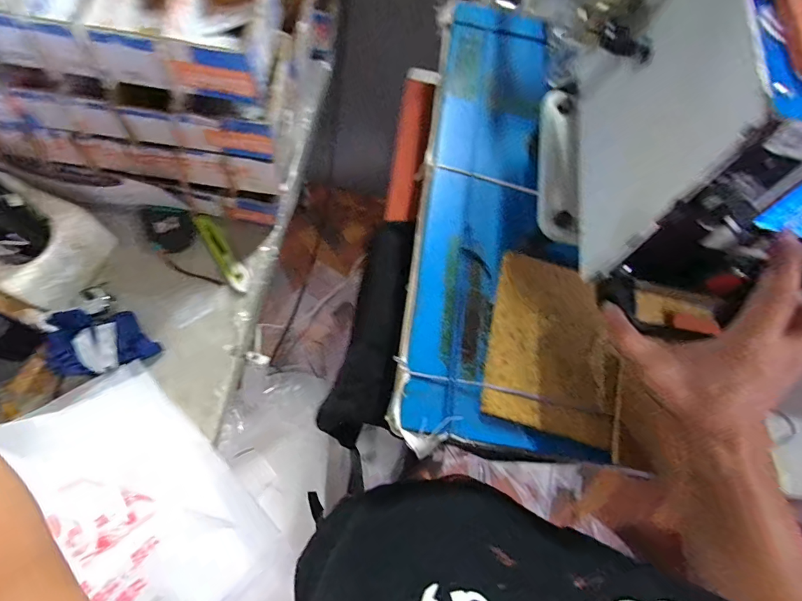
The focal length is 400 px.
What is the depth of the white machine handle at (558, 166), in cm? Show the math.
Opposite edges: (558, 89), (558, 242)
True size across the view ≈ 16.3 cm
Size in pixels = 242 - 89 = 153 px
Depth = focal length × true size / size in pixels = 400 × 16.3 / 153 = 42.6 cm
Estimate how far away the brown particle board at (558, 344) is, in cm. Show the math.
Opposite edges: (505, 255), (616, 460)
True size across the view ≈ 25.2 cm
Size in pixels = √((616 - 505)² + (460 - 255)²) = 233 px
Depth = focal length × true size / size in pixels = 400 × 25.2 / 233 = 43.3 cm
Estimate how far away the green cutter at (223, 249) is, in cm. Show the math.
Opposite edges: (199, 214), (246, 292)
True size across the view ≈ 15.6 cm
Size in pixels = √((246 - 199)² + (292 - 214)²) = 91 px
Depth = focal length × true size / size in pixels = 400 × 15.6 / 91 = 68.6 cm
